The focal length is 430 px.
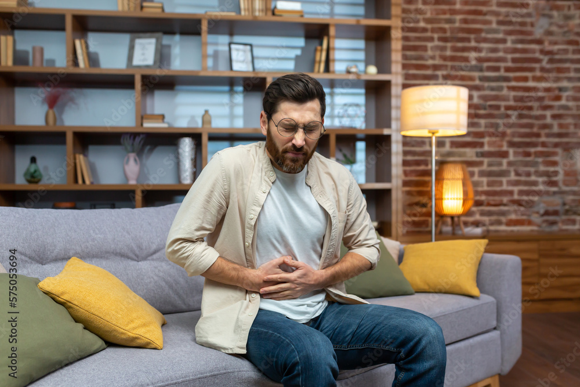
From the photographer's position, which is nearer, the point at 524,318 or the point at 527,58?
the point at 524,318

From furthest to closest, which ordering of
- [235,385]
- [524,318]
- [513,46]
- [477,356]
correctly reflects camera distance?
[513,46]
[524,318]
[477,356]
[235,385]

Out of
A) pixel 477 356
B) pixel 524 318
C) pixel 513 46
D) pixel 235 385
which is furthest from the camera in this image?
pixel 513 46

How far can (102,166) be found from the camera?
3.15 m

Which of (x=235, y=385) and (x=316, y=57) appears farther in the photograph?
(x=316, y=57)

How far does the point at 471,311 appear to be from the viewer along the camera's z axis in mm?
1873

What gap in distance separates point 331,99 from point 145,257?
2131 millimetres

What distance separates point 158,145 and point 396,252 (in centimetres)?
191

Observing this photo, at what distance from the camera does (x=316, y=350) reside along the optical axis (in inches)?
42.6

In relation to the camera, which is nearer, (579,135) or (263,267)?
(263,267)

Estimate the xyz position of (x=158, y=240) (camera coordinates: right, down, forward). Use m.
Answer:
(-0.53, 0.19, 1.74)

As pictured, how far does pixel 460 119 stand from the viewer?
2635mm

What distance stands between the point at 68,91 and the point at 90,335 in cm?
242

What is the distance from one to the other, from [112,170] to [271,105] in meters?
2.23

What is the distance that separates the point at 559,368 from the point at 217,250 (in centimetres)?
192

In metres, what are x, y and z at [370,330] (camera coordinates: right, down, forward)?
(0.23, 0.40, 1.24)

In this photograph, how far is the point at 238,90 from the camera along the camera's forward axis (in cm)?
326

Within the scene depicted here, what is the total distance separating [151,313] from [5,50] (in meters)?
2.45

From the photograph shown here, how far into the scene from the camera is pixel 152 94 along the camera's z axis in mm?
3184

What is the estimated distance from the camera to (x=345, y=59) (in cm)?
342

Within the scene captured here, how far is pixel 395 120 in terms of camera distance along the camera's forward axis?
124 inches

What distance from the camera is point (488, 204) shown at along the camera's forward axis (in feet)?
11.6

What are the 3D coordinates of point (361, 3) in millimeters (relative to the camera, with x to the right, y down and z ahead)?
(564, -1507, 3414)
